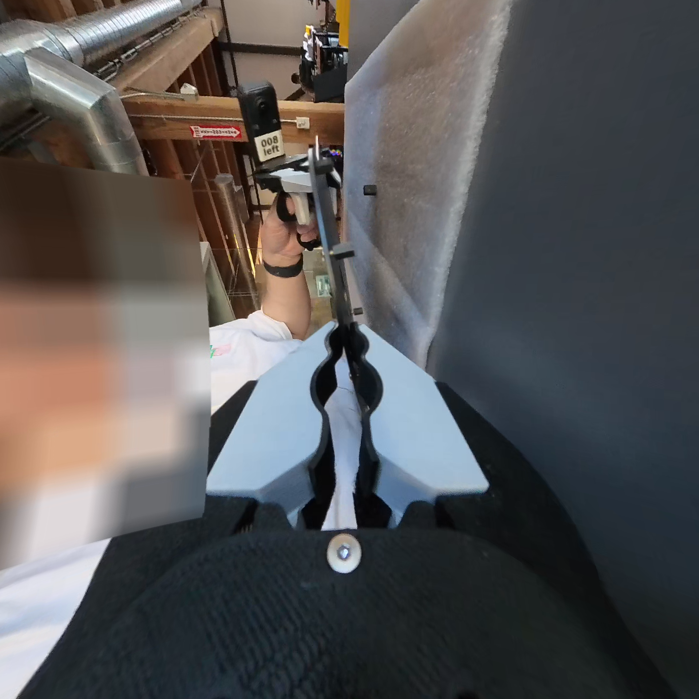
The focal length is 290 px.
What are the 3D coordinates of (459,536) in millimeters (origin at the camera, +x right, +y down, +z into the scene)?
(20, 33, 52)

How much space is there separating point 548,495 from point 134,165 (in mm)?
3200

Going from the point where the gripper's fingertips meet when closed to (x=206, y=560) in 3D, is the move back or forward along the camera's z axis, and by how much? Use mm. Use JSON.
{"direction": "back", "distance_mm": 104}

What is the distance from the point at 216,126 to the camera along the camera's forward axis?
9.135ft

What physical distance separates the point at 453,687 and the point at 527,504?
35 millimetres

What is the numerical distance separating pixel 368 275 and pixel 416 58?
0.13 metres

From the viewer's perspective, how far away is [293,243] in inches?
17.41

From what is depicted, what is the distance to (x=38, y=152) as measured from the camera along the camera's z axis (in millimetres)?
1970

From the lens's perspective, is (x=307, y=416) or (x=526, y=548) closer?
(x=526, y=548)

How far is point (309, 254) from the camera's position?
392.2cm

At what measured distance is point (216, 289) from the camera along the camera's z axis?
424.0cm

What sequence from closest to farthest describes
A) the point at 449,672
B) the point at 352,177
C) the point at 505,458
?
the point at 449,672 < the point at 505,458 < the point at 352,177

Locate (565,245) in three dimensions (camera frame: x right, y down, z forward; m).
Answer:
(0.045, -0.022, 0.061)

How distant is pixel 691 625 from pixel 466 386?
6.6 cm

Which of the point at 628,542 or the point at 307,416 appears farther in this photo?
the point at 307,416

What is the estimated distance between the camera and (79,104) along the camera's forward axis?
1.93 meters

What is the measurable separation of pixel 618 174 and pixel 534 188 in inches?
0.77

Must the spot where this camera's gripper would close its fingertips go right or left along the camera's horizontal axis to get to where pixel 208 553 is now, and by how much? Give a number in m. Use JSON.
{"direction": "left", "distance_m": 0.022}

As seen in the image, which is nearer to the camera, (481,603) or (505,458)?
(481,603)

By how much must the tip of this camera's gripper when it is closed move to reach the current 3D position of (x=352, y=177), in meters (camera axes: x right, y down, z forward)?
(0.005, -0.160, 0.141)

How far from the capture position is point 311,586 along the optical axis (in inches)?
1.82

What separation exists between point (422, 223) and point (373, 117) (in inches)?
5.04

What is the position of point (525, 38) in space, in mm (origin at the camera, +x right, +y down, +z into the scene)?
(41, -73, 68)

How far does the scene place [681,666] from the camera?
0.04m

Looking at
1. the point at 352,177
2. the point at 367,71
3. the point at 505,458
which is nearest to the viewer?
the point at 505,458

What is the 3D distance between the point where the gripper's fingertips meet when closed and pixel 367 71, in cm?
19.7

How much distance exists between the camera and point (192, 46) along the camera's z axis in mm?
4694
